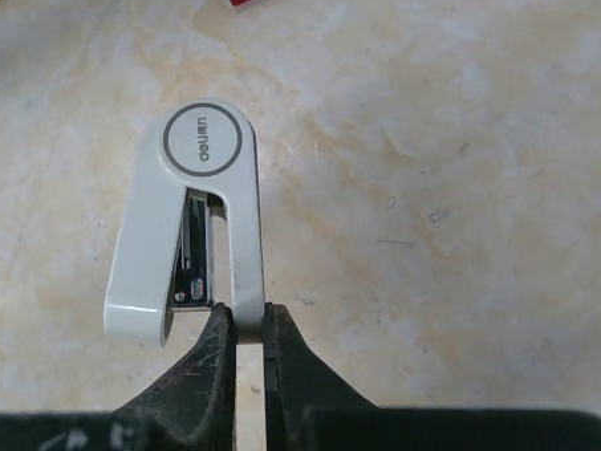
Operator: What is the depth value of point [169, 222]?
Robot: 13.3 cm
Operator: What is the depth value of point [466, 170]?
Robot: 27.5 cm
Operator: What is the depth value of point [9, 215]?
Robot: 33.3 cm
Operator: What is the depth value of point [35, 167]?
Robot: 33.7 cm
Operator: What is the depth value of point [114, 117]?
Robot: 33.2 cm
